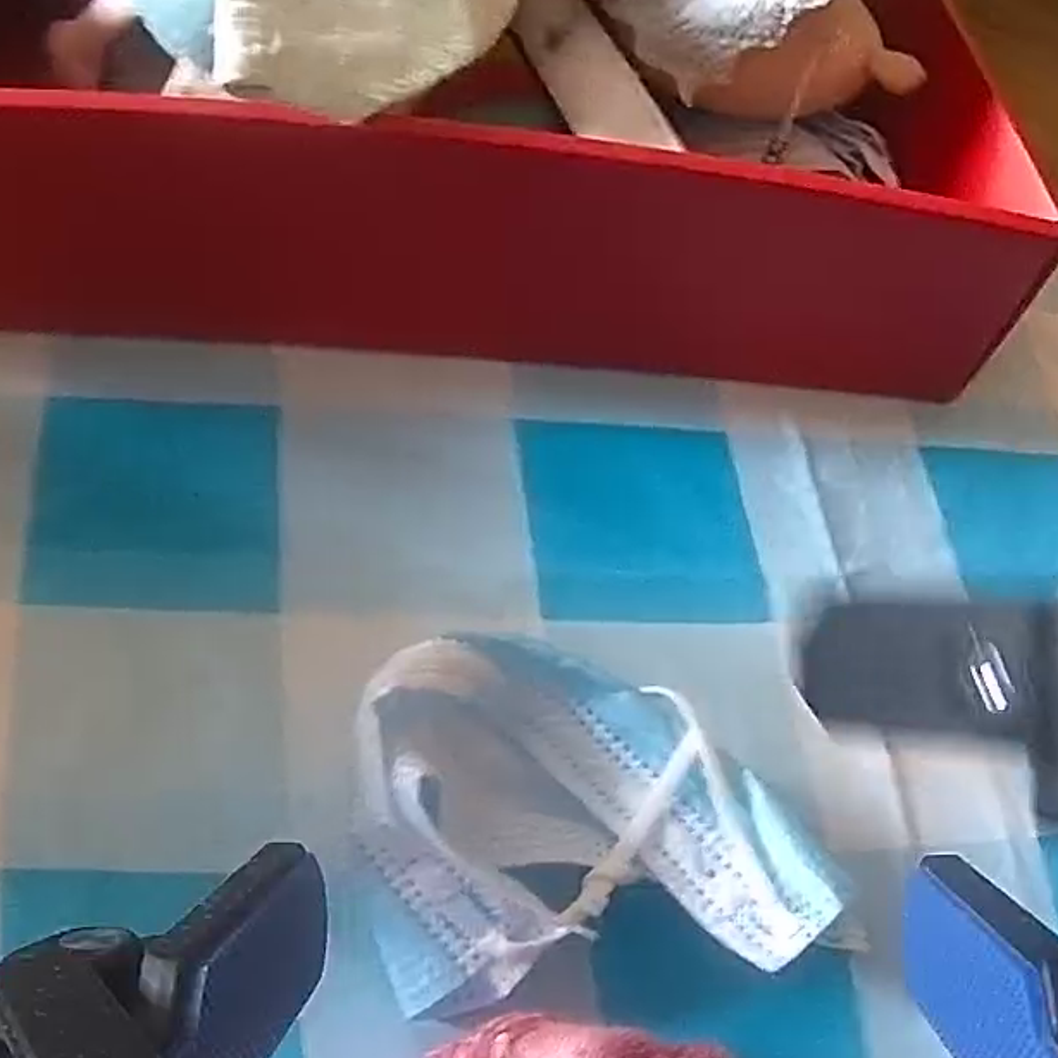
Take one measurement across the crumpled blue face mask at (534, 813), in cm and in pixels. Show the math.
True size ≈ 7.3 cm
Opposite edges: (355, 839), (759, 782)
Size in the image = √((759 - 355)² + (839 - 782)²) = 408 px
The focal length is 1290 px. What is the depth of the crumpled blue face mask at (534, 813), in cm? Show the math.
Depth = focal length · true size / size in the image = 1290 · 7.3 / 408 = 23.1 cm
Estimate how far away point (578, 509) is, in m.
0.292
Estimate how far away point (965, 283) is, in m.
0.306
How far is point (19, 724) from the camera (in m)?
0.225
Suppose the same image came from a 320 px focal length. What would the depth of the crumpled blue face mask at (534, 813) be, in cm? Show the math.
Depth = focal length · true size / size in the image = 320 · 7.3 / 408 = 5.7 cm
